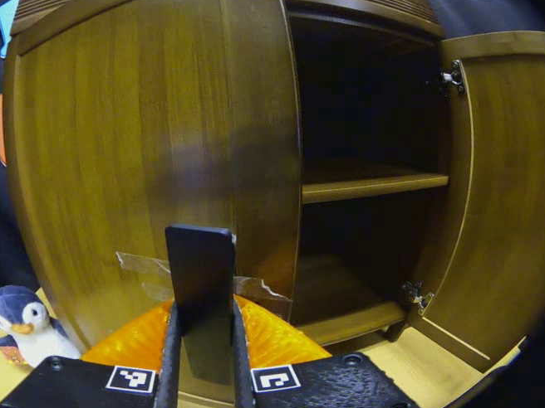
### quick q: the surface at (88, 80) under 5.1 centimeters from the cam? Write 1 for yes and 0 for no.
0

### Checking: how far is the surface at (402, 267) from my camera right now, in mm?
The surface at (402, 267) sits about 445 millimeters away.

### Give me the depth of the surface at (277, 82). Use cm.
About 11.8 centimeters from the camera.

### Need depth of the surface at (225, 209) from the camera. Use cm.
It's roughly 14.2 centimeters from the lens.

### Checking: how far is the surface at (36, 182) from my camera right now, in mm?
158 millimeters.

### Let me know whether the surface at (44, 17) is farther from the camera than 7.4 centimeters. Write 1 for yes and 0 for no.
1

